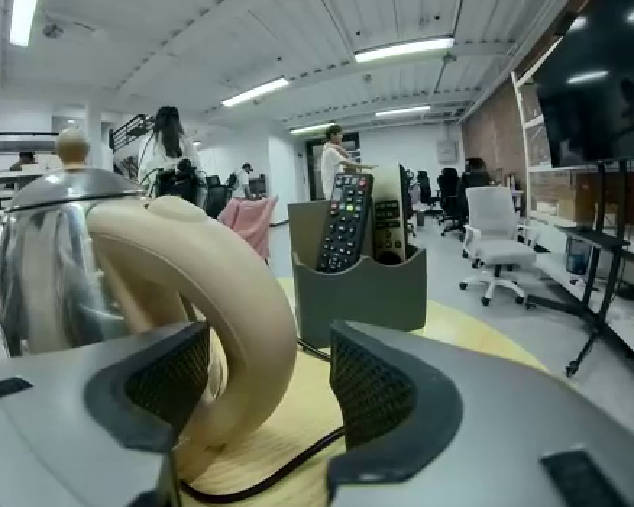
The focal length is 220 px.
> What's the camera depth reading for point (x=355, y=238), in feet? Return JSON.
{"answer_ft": 0.8}
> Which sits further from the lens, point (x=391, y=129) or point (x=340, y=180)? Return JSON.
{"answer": "point (x=391, y=129)"}
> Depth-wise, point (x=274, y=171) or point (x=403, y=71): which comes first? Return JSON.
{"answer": "point (x=403, y=71)"}
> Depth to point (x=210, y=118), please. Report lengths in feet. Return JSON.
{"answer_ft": 12.5}
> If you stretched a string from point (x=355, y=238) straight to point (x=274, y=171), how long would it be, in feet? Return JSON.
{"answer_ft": 15.4}
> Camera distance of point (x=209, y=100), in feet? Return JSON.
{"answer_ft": 10.7}
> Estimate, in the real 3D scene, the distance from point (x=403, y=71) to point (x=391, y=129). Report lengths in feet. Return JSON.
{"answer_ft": 5.1}
